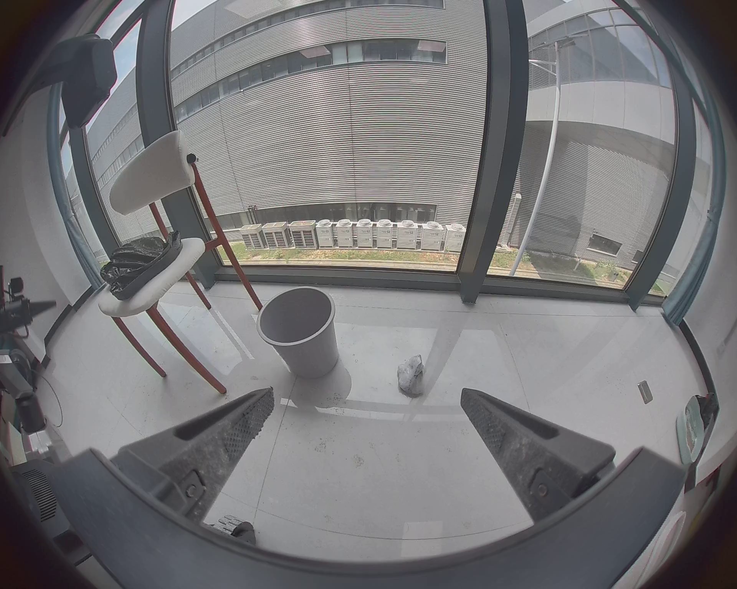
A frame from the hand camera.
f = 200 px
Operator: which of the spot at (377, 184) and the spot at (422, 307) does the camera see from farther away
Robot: The spot at (422, 307) is the farther one.
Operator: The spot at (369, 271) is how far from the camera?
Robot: The spot at (369, 271) sits about 99.5 cm away.
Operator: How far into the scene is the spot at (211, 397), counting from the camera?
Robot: It's 55.6 cm away.
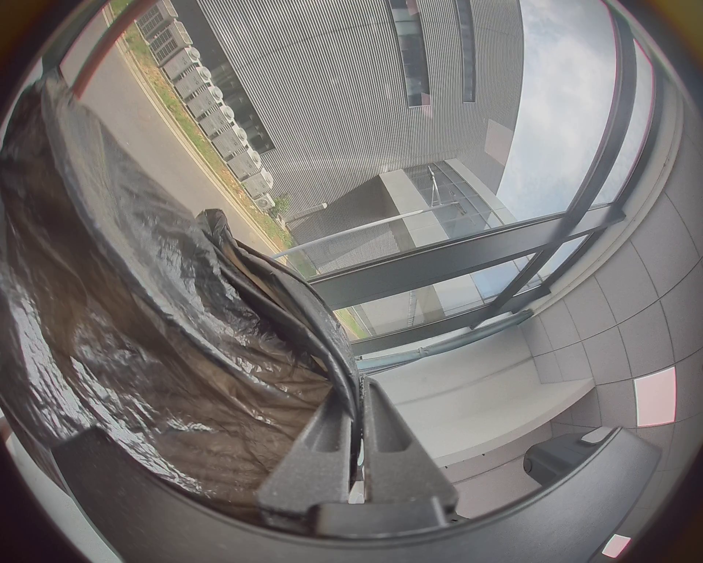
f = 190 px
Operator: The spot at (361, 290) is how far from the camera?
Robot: The spot at (361, 290) sits about 96.1 cm away.
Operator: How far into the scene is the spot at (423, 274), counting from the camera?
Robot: It's 93.9 cm away.
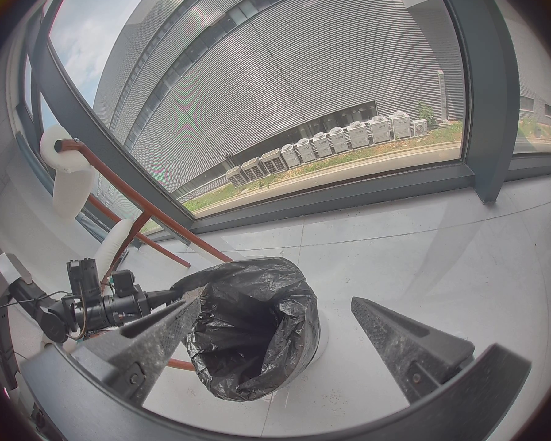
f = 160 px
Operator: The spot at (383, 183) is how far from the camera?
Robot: The spot at (383, 183) sits about 45.7 cm away.
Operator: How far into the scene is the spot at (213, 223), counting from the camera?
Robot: It's 85.3 cm away.
